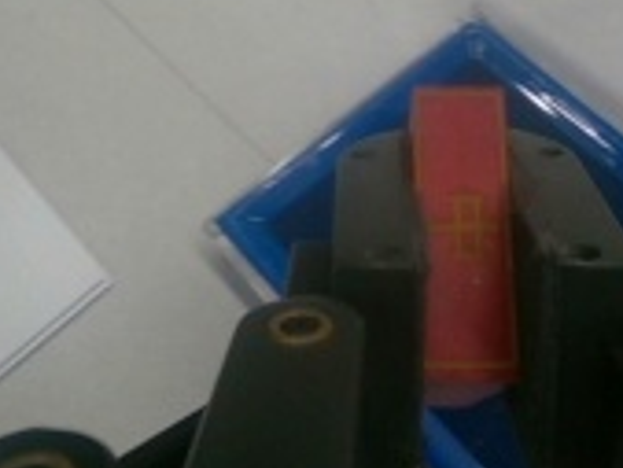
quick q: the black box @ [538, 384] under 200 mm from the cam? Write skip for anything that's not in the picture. skip
What's the depth to the spot at pixel [245, 455] (mm)? 58
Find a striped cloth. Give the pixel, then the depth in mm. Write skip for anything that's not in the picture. skip
does the red block @ [466, 226] exceed 40 mm in distance from the camera
Write skip for anything that's not in the picture. Yes
